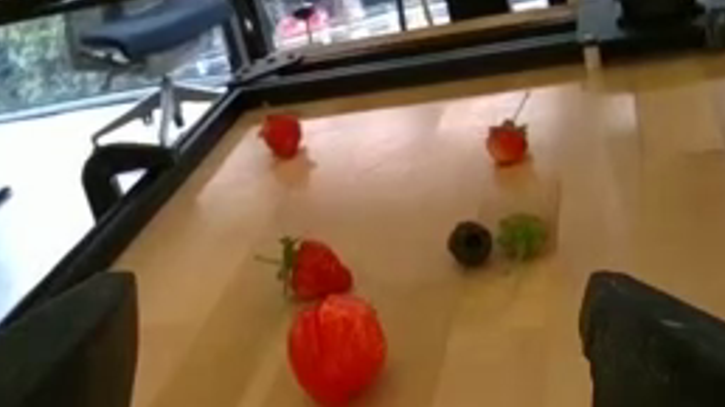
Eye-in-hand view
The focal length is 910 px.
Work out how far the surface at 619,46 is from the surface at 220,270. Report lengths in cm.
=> My estimate is 37.3 cm.
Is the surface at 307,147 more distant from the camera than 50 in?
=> No.
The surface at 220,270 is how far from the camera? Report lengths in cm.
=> Close to 55.9 cm.
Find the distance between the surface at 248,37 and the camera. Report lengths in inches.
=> Looks like 85.0 in.
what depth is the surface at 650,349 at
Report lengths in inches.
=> That's 3.7 in.
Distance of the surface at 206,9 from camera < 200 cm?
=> No.
